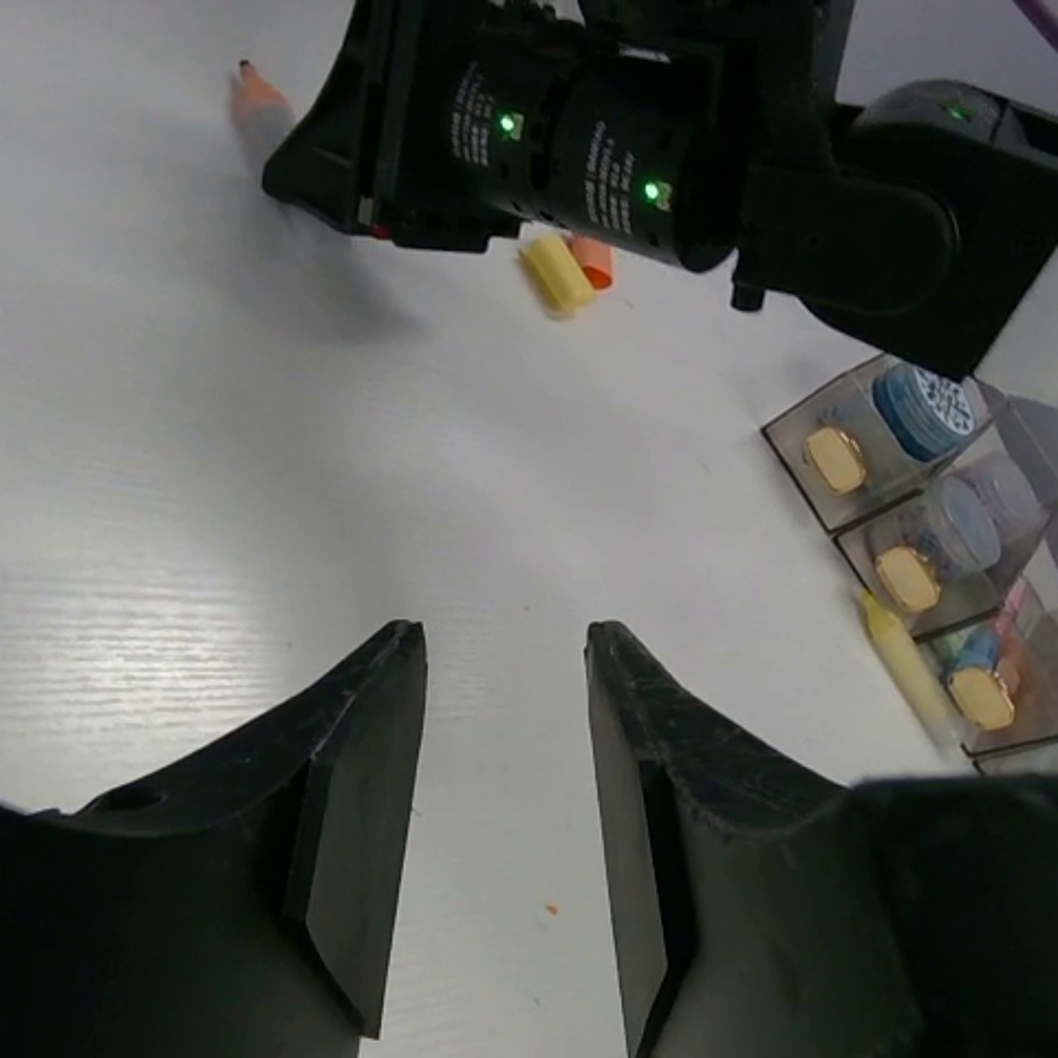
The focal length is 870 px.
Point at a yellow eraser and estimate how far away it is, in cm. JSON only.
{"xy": [547, 258], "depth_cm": 44.3}
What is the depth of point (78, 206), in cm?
30.9
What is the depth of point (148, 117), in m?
0.344
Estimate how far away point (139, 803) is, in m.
0.071
